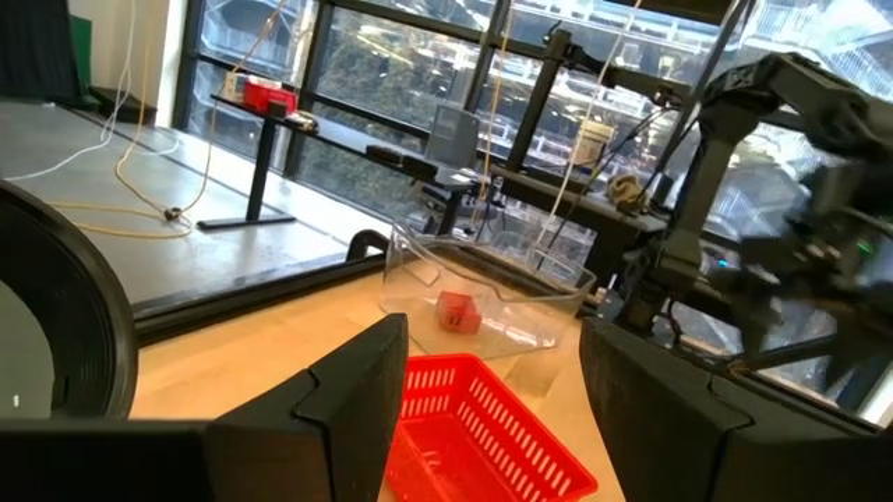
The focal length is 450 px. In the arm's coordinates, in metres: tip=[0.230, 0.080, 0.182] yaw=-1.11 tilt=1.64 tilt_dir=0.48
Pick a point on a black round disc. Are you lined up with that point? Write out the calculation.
Black round disc: at (57, 276)
Spot straight below the gripper: below the picture
Gap right in the picture ≈ -0.129 m
Gap up in the picture ≈ 0.035 m
Picture right, in the arm's axes = (cos(yaw), sin(yaw)) = (cos(-1.11), sin(-1.11)) = (0.445, -0.896)
Picture up, in the arm's axes = (-sin(yaw), cos(yaw)) = (0.896, 0.445)
Move = gap right * picture right + gap up * picture up = -0.129 * (0.445, -0.896) + 0.035 * (0.896, 0.445) = (-0.026, 0.131) m
Target = tip + move = (0.230, 0.080) + (-0.026, 0.131) = (0.204, 0.211) m
Length of the move = sqrt((-0.026)^2 + 0.131^2) = 0.134 m
Lined up (within 0.02 m)? 0.134 >= 0.02, so no
